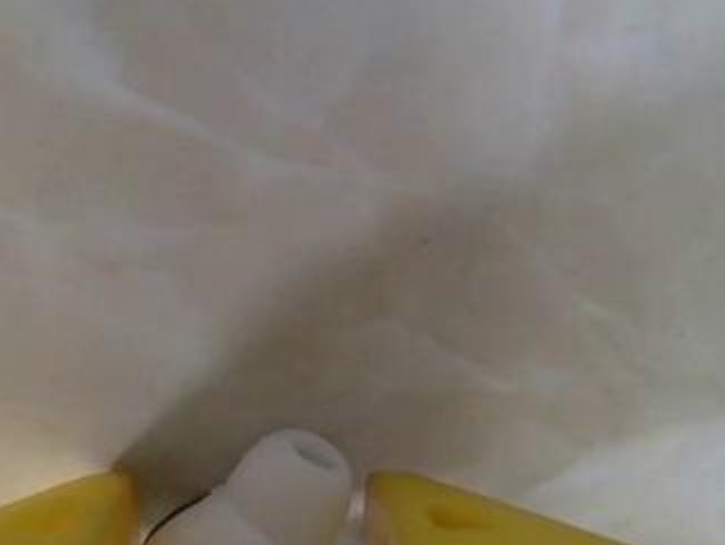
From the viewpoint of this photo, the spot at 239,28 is 6 cm away.
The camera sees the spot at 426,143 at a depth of 8 cm.
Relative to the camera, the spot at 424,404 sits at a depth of 10 cm.
